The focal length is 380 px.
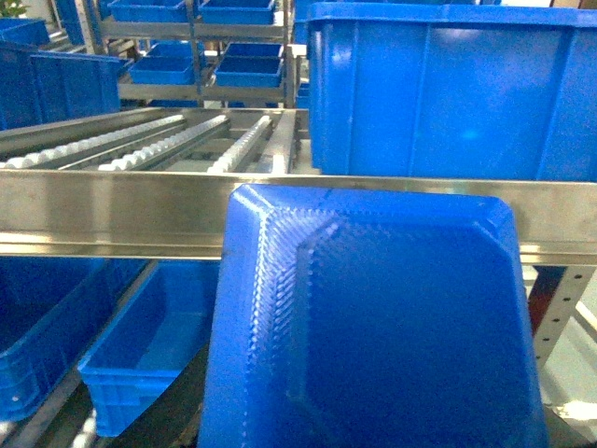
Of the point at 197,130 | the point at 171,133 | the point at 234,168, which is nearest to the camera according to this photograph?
the point at 234,168

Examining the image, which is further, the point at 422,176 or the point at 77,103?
the point at 77,103

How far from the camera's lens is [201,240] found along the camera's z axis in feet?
1.35

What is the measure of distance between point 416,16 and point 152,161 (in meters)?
0.50

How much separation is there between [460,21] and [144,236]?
0.37 meters

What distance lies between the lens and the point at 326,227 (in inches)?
2.83

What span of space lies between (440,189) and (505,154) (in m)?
0.08

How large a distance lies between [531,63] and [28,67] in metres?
0.91

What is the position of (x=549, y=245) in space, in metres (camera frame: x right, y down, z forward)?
(0.271, 0.013, 0.422)

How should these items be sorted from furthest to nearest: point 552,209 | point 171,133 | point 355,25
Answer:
point 171,133 → point 552,209 → point 355,25

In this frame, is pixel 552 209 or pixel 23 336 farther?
pixel 23 336

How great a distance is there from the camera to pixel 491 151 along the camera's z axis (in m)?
0.39

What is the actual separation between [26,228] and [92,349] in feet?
1.28

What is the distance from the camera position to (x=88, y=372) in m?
0.66

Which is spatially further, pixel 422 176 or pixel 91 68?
pixel 91 68

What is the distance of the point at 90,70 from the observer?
103.8 cm

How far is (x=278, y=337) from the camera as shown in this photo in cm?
6.5

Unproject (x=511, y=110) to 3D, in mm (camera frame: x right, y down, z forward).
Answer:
(201, -122, 372)

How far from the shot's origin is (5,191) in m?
0.39

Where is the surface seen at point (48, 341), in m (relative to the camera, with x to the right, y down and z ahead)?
(-0.550, 0.229, 0.795)

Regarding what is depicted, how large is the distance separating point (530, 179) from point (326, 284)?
0.41m

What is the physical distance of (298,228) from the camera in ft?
0.24

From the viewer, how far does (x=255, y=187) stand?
3.11 inches
